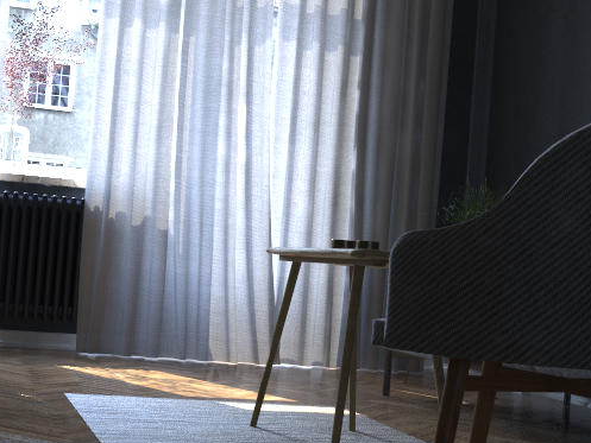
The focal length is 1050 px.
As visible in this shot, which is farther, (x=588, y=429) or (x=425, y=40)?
(x=425, y=40)

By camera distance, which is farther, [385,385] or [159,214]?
[159,214]

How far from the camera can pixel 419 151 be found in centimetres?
553

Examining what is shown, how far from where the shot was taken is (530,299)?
1.83m

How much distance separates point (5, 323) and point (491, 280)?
3634 millimetres

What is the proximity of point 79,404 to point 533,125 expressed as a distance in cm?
285

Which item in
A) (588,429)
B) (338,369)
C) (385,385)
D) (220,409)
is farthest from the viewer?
(338,369)

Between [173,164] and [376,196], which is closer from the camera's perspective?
[173,164]

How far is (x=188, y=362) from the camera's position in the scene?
16.3 ft

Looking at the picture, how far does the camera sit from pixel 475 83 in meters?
5.81

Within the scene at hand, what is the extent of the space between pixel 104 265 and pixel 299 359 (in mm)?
1094

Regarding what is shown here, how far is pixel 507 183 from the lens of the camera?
17.7ft

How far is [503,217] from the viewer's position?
184 centimetres

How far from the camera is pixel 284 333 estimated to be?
528 cm

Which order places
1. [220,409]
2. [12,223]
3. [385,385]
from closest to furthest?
[220,409], [385,385], [12,223]

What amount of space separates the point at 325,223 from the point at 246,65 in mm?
885

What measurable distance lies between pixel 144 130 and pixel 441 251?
333 cm

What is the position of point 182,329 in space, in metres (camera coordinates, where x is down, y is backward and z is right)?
(0.52, -5.04, -0.54)

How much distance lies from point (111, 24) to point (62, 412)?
245cm

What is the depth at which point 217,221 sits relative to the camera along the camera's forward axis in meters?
5.14

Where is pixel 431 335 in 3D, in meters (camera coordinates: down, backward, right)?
(0.20, -1.89, 0.24)

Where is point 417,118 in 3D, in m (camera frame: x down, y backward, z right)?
(-0.54, -5.54, 0.63)

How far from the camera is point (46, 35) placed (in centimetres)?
490
